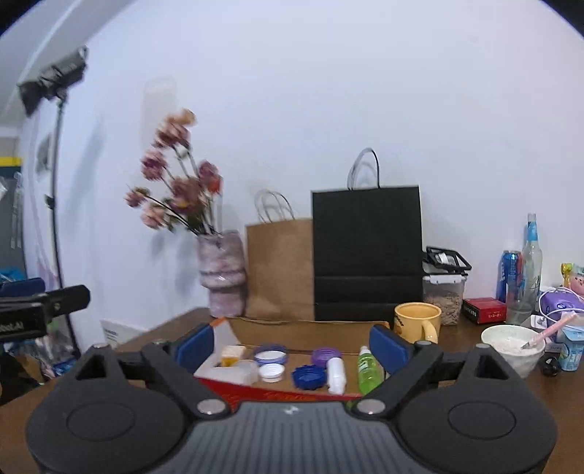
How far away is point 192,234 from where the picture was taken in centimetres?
86.6

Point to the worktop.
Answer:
(475, 339)

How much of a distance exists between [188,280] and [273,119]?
1.971 ft

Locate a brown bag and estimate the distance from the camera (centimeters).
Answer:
(279, 270), 70.4 centimeters

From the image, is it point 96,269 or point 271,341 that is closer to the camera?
point 271,341

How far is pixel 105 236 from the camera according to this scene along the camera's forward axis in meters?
1.040

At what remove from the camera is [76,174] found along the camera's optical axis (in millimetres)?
1086

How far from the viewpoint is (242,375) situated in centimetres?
37.1

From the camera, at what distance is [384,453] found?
1.58 inches

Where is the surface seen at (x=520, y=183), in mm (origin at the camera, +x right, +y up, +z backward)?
(611, 212, -515)

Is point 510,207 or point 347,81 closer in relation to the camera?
point 510,207

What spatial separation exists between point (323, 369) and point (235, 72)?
88.6cm

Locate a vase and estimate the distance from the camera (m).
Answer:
(223,274), 0.714 m

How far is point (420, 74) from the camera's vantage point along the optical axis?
21.72 inches

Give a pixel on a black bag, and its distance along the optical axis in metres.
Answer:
[367,255], 0.586 metres

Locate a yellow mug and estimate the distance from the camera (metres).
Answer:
[416, 321], 0.444 metres

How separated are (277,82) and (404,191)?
0.504m

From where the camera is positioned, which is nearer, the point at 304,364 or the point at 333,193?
the point at 304,364

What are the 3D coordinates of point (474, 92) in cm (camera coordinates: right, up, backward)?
(49.7, 46.8, -50.9)

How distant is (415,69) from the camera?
0.552 meters

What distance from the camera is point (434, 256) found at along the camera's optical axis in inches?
22.16

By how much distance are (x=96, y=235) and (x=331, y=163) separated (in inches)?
44.62
